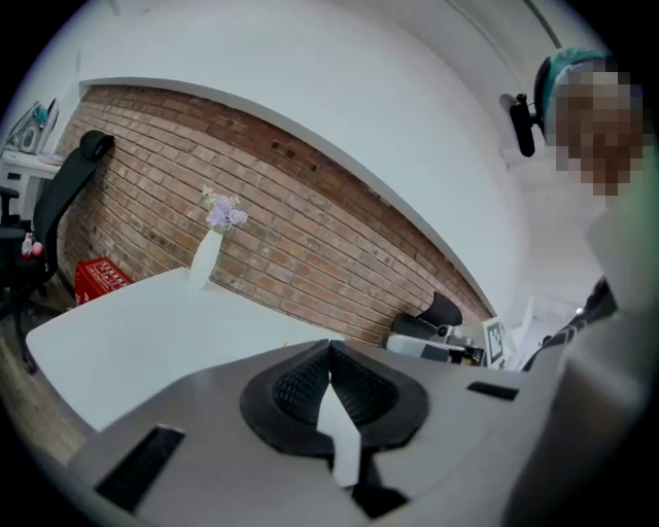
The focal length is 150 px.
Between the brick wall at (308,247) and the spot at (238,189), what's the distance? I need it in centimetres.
38.2 cm
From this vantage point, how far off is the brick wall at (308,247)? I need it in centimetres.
66.3 cm
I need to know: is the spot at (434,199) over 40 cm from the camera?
yes
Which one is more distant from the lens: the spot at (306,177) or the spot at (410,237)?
the spot at (410,237)
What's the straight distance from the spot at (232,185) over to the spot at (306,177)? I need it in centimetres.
31.2 cm
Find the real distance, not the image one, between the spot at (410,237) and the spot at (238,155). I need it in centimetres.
93.1 cm
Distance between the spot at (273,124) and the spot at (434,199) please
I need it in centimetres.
80.1 cm
